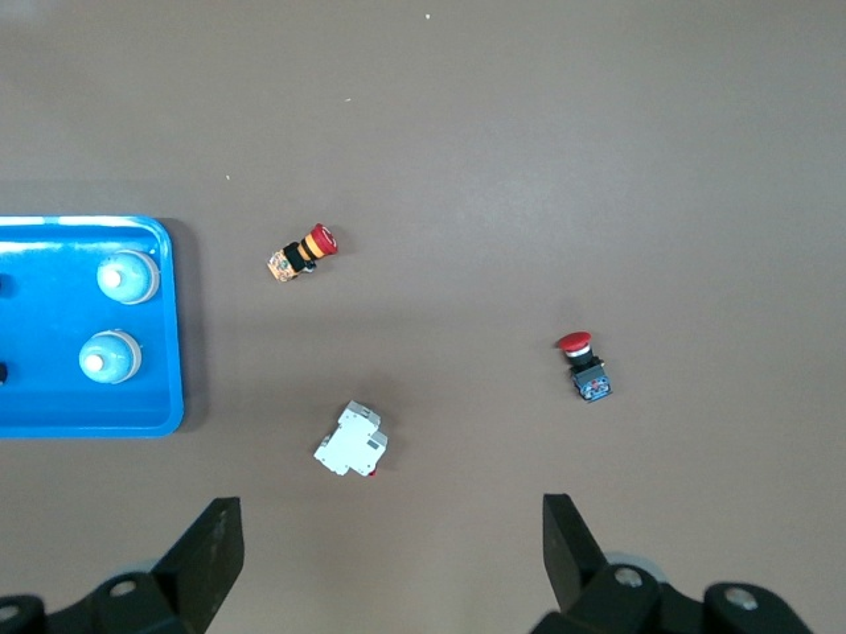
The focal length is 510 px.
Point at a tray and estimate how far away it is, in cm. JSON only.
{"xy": [54, 307], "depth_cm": 62.3}
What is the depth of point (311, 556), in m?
0.664
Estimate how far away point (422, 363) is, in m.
0.625
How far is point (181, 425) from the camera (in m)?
0.643
